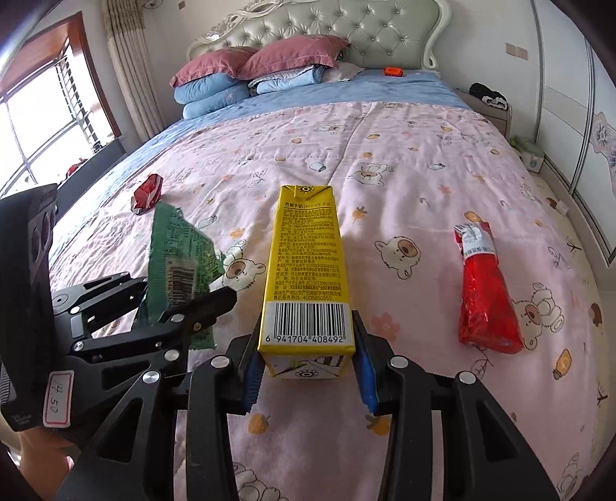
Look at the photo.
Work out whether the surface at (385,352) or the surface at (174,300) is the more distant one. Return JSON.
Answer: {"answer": "surface at (174,300)"}
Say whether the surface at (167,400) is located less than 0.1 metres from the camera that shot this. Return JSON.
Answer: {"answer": true}
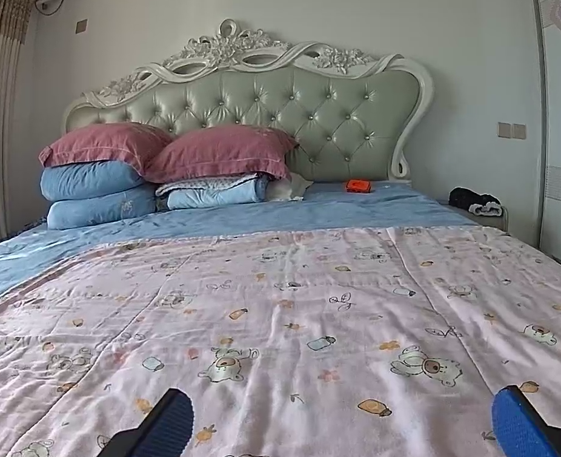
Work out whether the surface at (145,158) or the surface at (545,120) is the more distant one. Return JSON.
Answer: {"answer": "surface at (545,120)"}
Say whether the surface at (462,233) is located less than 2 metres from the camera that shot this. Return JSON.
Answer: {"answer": true}
